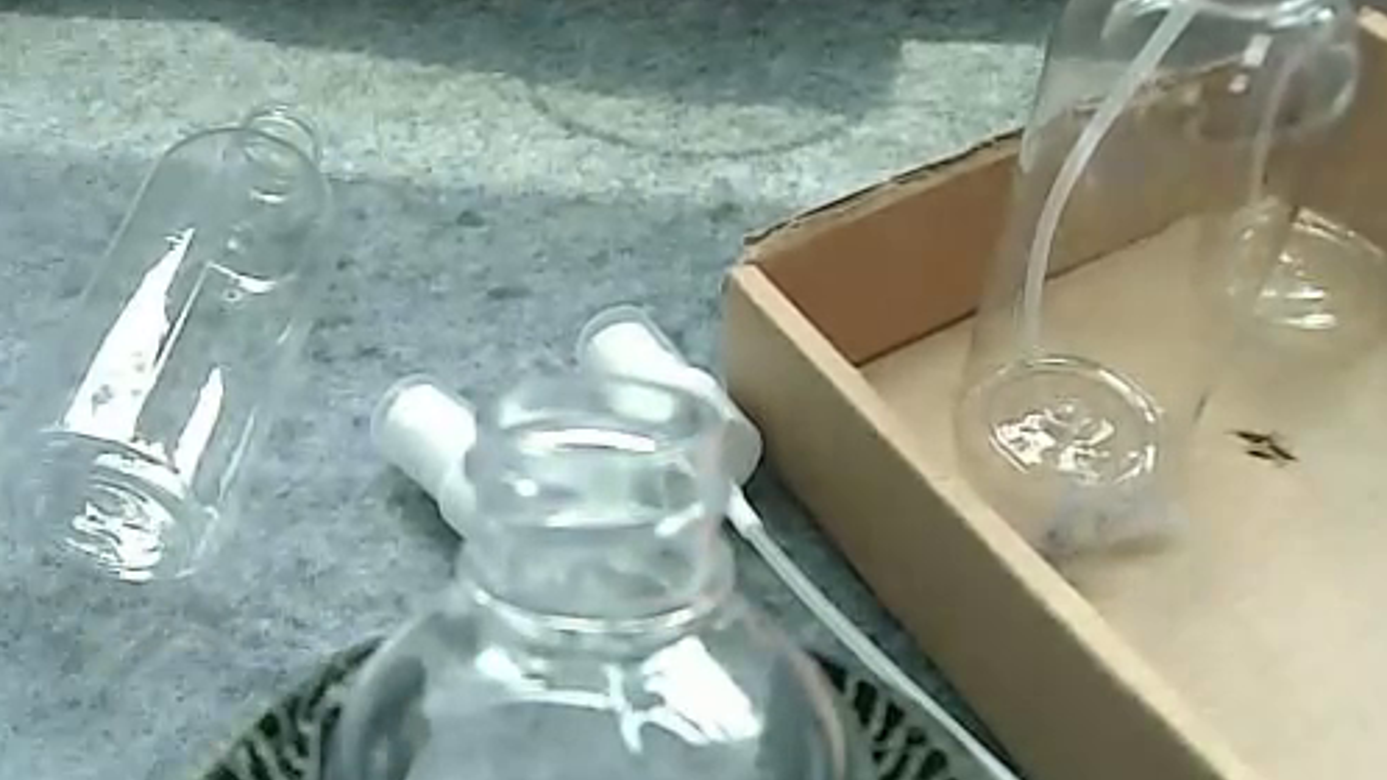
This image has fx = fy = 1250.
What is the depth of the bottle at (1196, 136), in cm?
17.8
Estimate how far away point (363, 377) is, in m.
0.26
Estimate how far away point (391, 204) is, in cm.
29.8
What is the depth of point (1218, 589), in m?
0.21
